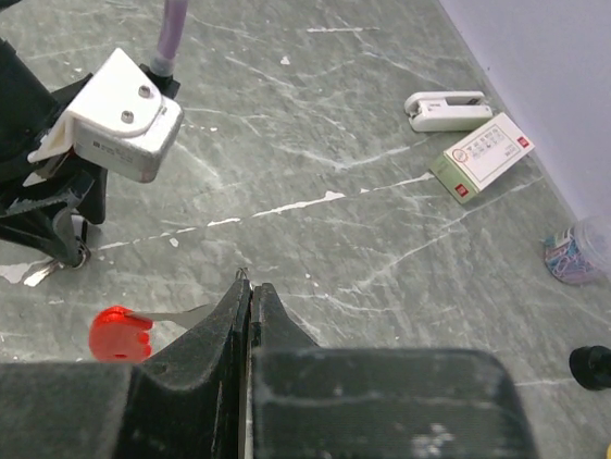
<question>Estimate the small white box's real width, not how big it looks in the image.
[a] 9.0 centimeters
[b] 5.4 centimeters
[c] 3.3 centimeters
[d] 14.9 centimeters</question>
<answer>b</answer>
